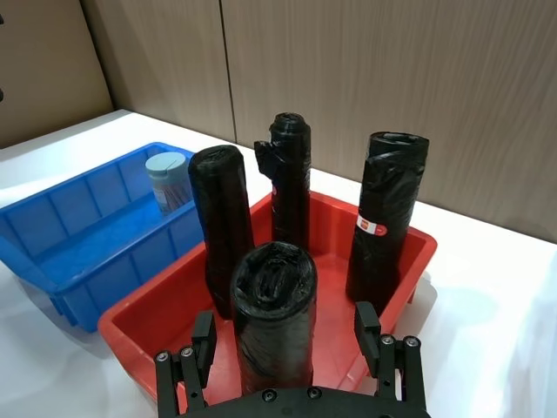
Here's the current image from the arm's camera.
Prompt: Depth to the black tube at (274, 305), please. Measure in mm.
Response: About 145 mm.

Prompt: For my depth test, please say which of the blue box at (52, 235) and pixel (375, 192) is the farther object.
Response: The blue box at (52, 235).

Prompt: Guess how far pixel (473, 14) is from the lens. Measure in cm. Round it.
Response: About 34 cm.

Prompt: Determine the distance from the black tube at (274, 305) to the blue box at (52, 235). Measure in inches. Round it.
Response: About 15 in.

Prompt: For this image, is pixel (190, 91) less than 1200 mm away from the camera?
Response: Yes.

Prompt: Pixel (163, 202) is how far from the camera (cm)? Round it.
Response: About 43 cm.

